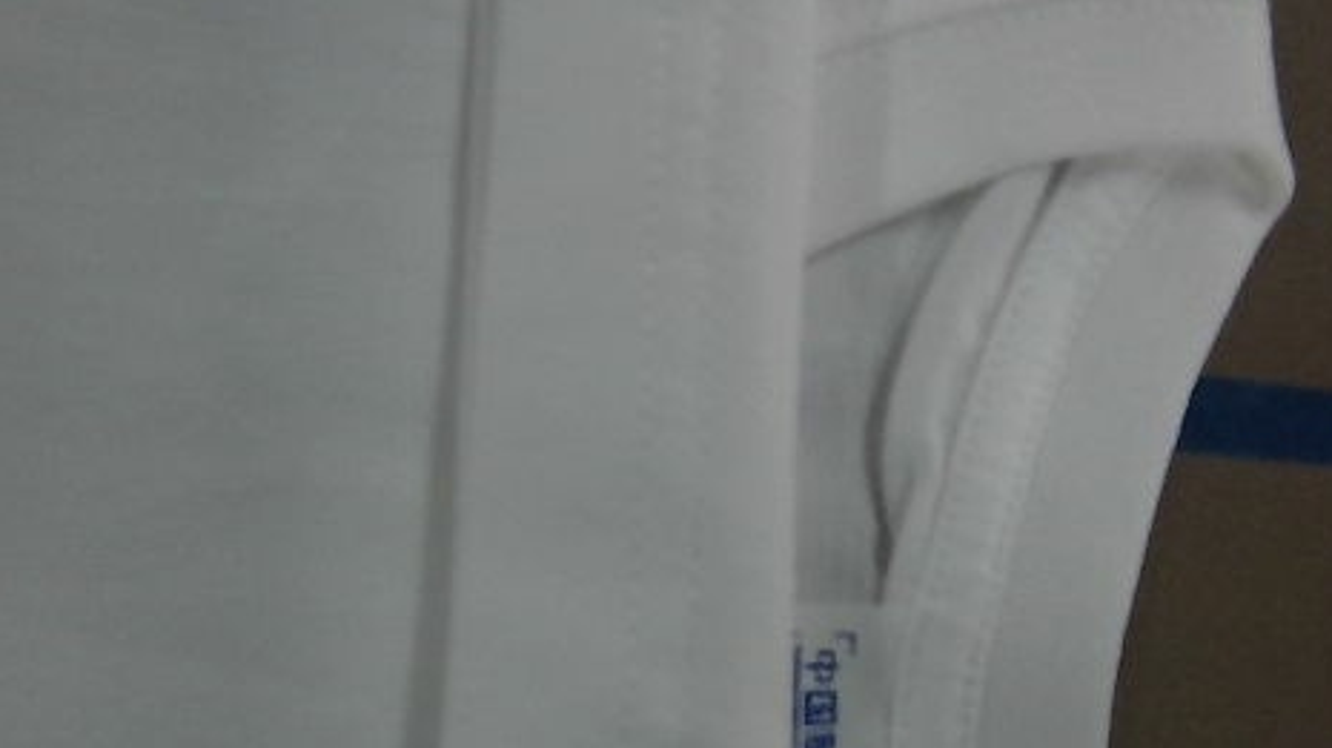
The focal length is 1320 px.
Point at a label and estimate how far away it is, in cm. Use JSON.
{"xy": [837, 669], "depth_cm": 15.2}
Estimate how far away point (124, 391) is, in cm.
13.5
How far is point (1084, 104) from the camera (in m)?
0.162
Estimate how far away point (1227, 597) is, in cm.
16.6
